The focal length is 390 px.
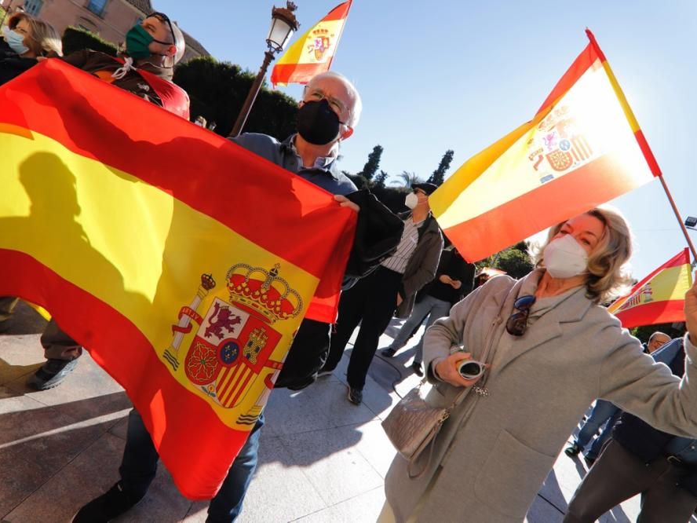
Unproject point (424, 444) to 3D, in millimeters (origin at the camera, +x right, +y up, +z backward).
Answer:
(286, -689, -1451)

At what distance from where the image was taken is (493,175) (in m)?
2.04

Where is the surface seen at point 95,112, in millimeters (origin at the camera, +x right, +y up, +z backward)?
(-1102, 650, -1748)

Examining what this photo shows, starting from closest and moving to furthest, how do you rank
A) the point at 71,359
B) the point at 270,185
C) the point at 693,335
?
1. the point at 693,335
2. the point at 270,185
3. the point at 71,359

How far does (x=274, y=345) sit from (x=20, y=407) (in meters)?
1.71

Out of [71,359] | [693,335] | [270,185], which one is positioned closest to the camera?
[693,335]

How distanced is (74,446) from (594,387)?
2.46 meters

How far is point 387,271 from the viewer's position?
12.3 ft

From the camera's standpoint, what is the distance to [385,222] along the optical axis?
1.50 m

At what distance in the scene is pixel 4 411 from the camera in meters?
2.12

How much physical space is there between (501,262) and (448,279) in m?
23.3

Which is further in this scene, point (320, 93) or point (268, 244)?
point (320, 93)

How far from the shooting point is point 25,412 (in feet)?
7.13

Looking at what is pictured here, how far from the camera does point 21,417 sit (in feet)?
6.99

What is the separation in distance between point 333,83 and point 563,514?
149 inches

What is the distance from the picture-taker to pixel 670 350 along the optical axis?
266 centimetres

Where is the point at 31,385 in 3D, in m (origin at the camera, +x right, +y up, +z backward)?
(-1.86, -0.73, -2.37)

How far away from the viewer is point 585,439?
4.65 m

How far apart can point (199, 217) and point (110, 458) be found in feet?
4.70

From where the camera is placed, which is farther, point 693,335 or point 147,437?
point 147,437

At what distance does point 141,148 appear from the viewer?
5.66ft

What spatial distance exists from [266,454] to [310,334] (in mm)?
1270

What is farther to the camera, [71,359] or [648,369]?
[71,359]
